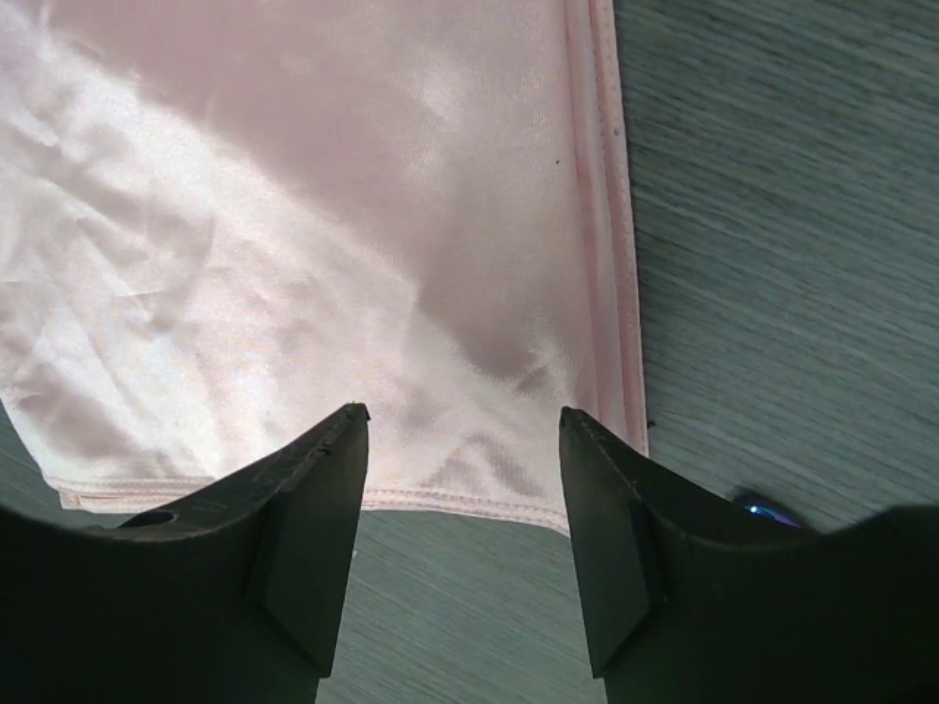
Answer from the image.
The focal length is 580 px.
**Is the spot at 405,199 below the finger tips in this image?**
No.

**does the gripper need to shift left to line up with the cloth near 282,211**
Yes.

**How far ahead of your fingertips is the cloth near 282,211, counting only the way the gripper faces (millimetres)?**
Approximately 65 millimetres.

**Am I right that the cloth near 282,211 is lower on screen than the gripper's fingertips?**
No.

